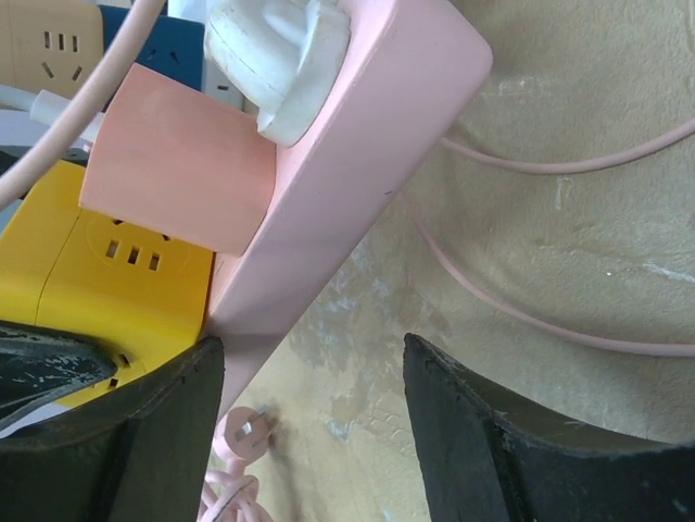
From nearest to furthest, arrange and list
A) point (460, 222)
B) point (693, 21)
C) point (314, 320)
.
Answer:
point (693, 21), point (460, 222), point (314, 320)

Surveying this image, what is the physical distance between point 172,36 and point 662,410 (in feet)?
0.948

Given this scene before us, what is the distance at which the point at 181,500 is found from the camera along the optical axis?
98 mm

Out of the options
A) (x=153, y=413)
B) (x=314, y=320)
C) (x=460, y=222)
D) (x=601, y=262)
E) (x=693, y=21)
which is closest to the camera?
(x=153, y=413)

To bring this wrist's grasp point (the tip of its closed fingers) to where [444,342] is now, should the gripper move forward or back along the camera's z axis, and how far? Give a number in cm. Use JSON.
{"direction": "forward", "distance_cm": 4.2}

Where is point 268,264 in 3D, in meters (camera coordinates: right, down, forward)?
(-0.021, 0.001, 0.127)

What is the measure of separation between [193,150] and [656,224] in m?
0.121

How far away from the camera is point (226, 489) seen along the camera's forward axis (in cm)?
26.3

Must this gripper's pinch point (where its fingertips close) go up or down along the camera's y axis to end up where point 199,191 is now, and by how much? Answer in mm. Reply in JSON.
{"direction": "up", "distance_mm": 45}

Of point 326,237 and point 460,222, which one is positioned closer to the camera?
point 326,237

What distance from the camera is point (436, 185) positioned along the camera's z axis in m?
0.188

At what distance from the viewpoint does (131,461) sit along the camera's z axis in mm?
70

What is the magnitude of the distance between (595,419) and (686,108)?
0.291 feet

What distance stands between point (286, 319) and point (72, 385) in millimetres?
65

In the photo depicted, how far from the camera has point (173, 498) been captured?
0.302ft

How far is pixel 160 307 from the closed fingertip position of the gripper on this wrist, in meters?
0.047

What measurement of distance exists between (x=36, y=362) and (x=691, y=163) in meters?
0.178

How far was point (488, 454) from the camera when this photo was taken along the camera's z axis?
74 millimetres

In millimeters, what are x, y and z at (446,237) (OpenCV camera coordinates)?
(38, -9, 185)

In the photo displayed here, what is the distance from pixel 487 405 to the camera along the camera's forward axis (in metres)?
0.089

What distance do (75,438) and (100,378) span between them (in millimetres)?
77

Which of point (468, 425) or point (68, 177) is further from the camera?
point (68, 177)

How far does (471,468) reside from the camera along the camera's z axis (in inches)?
3.20

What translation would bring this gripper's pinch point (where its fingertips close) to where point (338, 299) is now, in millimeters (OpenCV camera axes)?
(7, -8, 96)

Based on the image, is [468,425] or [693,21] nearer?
[468,425]

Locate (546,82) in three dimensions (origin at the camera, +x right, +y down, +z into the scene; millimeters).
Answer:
(61, -55, 150)

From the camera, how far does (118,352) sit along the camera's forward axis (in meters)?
0.133
